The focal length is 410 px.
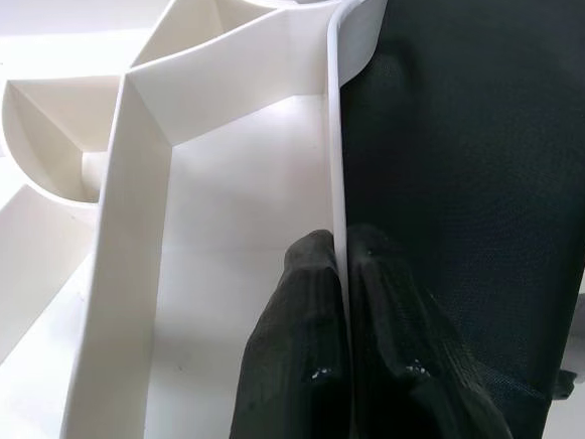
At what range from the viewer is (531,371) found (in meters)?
0.120

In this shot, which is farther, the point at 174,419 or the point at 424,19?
the point at 424,19

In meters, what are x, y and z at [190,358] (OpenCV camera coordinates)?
(-0.033, 0.045, 0.133)

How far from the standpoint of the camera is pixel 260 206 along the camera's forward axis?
0.520ft

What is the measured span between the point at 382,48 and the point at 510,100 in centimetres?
5.7

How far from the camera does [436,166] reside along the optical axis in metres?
0.152

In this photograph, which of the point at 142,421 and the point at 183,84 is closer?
the point at 142,421

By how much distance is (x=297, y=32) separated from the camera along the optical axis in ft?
0.488

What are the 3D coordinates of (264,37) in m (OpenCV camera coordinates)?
(-0.010, -0.067, 0.151)

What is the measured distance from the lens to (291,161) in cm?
16.3

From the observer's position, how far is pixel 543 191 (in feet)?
0.463

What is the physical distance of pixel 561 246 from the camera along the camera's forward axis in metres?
0.132

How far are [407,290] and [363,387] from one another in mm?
17

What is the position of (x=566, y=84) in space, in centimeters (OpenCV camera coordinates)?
(10.7, -5.3, 15.6)

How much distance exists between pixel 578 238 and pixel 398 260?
0.313 feet

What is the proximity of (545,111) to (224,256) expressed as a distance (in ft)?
0.439

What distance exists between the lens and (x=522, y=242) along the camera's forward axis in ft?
0.445

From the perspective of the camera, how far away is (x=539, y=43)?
0.541ft

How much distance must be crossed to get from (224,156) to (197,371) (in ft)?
0.276

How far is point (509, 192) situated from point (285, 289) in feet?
0.359

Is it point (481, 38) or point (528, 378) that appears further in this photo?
point (481, 38)
